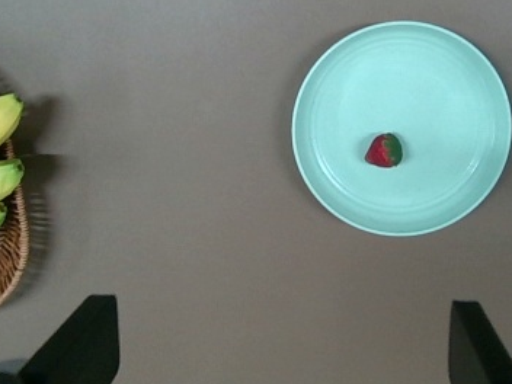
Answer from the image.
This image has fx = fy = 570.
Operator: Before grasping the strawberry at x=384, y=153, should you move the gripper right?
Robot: yes
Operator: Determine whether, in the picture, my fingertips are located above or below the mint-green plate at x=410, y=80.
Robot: below
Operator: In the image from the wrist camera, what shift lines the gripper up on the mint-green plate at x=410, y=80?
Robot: right 3.7 inches, up 2.6 inches
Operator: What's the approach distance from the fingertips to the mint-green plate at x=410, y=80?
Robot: 14.4 inches
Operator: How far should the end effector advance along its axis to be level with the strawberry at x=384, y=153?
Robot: 13.5 inches
